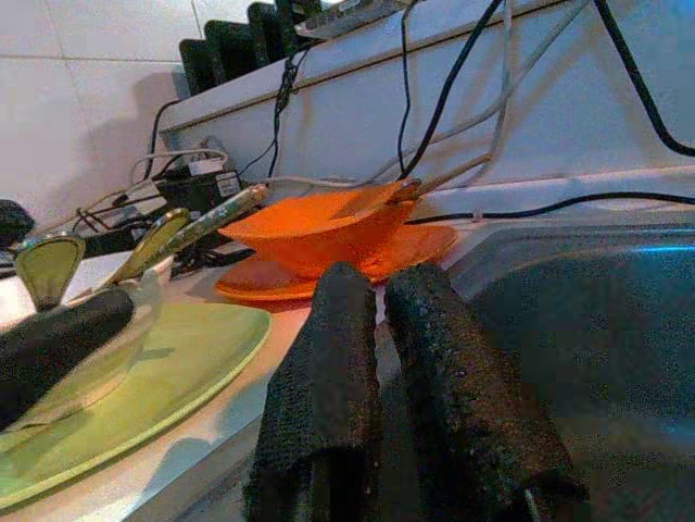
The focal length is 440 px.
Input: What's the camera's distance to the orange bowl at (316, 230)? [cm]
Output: 33.0
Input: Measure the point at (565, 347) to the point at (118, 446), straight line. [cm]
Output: 30.9
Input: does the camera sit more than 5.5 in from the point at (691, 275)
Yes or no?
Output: Yes.
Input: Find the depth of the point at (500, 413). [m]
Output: 0.059
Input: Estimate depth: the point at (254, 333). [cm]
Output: 26.3
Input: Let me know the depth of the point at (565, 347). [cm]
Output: 34.1
